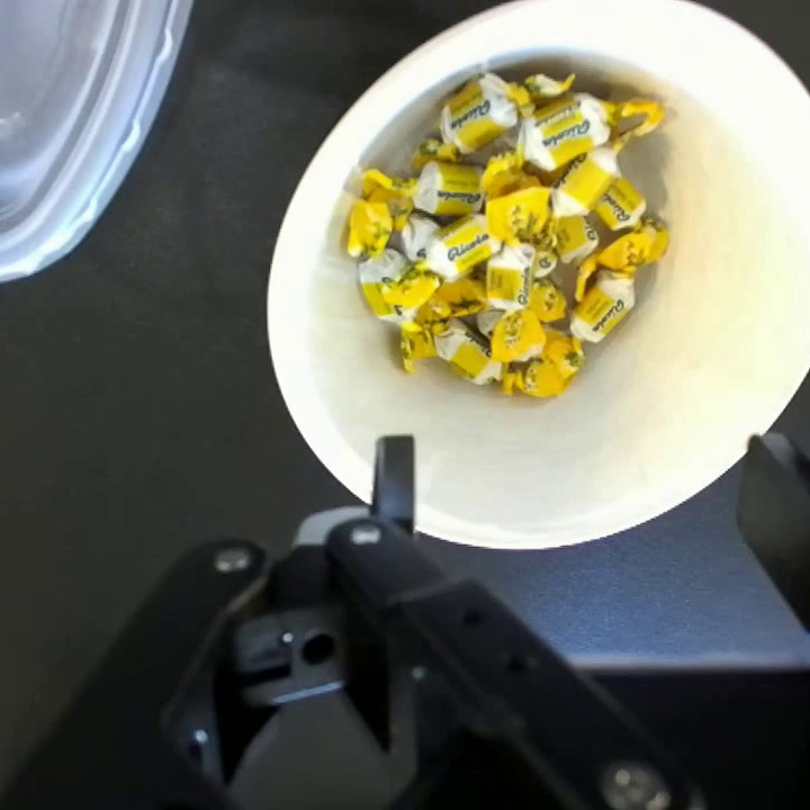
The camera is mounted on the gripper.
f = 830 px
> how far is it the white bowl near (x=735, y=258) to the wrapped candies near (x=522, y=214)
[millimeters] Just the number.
70
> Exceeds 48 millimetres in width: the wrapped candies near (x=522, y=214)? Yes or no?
Yes.
